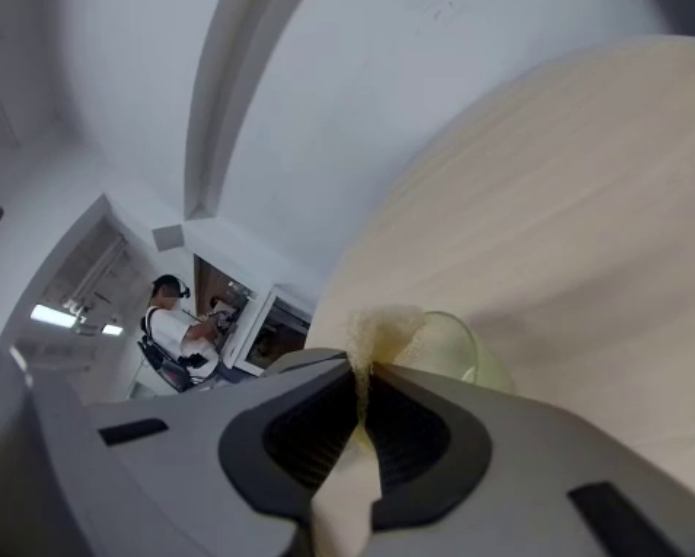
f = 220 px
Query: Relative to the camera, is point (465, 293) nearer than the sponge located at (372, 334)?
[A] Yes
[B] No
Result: B
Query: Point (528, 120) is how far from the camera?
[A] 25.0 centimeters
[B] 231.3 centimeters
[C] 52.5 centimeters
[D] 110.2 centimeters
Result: A
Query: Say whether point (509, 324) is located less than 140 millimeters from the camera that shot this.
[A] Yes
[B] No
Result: B
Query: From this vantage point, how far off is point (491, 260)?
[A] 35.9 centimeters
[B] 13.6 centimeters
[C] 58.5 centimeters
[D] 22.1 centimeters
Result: D
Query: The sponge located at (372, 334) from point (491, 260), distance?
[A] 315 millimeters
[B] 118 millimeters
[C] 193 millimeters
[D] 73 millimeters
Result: C
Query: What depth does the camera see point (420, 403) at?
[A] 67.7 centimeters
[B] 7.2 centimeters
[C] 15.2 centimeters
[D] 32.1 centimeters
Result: B
